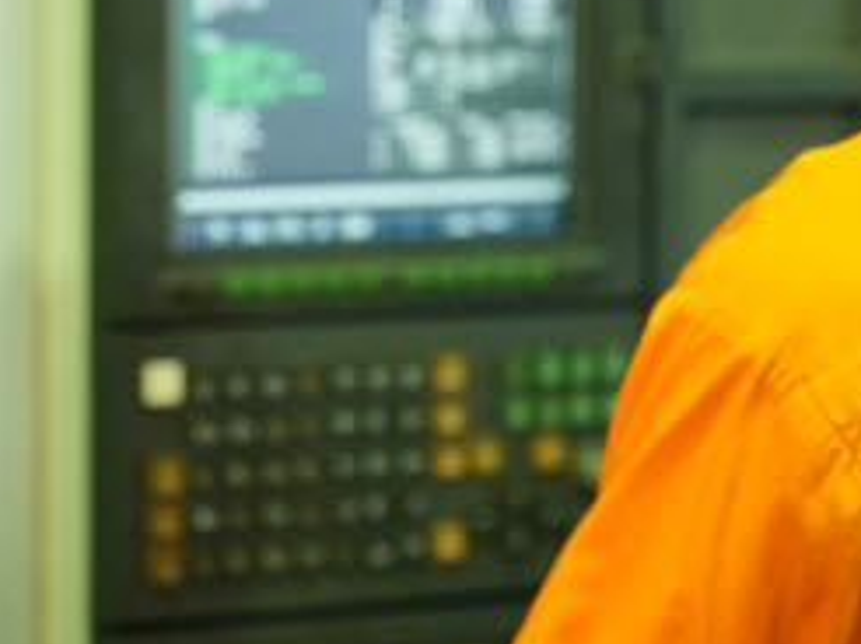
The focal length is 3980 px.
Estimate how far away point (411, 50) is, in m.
2.004
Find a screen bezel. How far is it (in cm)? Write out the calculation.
Position in the image: (355, 267)
Opposite edges: (96, 99), (635, 36)
Apparent span = sqrt((635 - 96)^2 + (99 - 36)^2) = 543 px
Physical span ≈ 27.1 cm
Distance from the camera = focal length * physical span / apparent span = 3980 * 27.1 / 543 = 198.6 cm
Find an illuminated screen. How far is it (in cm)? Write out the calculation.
Position in the image: (369, 57)
Opposite edges: (169, 89), (572, 29)
Apparent span = sqrt((572 - 169)^2 + (89 - 29)^2) = 407 px
Physical span ≈ 20.4 cm
Distance from the camera = focal length * physical span / apparent span = 3980 * 20.4 / 407 = 199.5 cm
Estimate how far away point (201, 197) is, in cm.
197.4
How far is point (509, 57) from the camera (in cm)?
202.1
